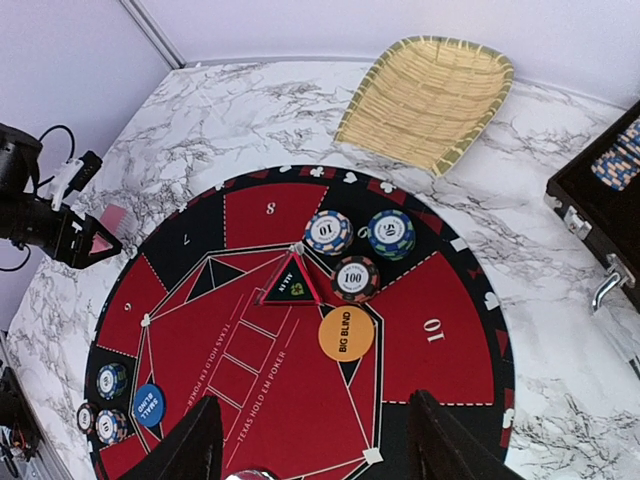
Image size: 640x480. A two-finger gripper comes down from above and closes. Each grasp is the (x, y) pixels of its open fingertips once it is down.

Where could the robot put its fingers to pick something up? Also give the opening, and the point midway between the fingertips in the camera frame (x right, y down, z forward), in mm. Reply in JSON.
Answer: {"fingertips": [[305, 257], [361, 221]], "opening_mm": 63, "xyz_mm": [21, 2, 327]}

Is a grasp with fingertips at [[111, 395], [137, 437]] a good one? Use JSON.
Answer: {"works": false, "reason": "slips"}

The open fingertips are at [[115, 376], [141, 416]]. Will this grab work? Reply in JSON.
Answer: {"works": false, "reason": "misses"}

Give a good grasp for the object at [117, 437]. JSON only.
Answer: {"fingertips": [[102, 443], [128, 411]]}

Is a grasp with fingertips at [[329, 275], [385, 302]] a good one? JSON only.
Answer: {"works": true}

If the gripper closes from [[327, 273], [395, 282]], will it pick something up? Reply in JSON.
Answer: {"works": true}

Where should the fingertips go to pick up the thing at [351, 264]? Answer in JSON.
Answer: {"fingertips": [[328, 275], [391, 291]]}

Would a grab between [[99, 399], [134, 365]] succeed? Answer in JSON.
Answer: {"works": true}

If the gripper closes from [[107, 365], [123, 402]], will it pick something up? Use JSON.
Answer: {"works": true}

